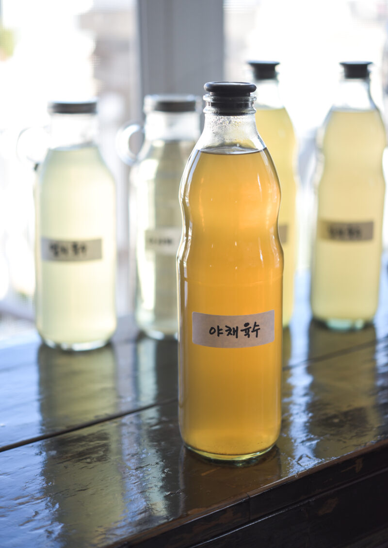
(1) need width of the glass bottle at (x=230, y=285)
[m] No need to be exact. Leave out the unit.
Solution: 0.08
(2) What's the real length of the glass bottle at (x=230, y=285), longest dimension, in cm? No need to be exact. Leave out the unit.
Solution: 30
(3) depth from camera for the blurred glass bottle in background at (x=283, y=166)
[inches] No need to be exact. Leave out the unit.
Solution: 43
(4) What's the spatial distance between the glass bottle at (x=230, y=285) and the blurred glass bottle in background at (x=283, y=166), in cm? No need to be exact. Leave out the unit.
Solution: 31
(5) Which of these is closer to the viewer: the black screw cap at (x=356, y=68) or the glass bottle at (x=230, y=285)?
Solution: glass bottle
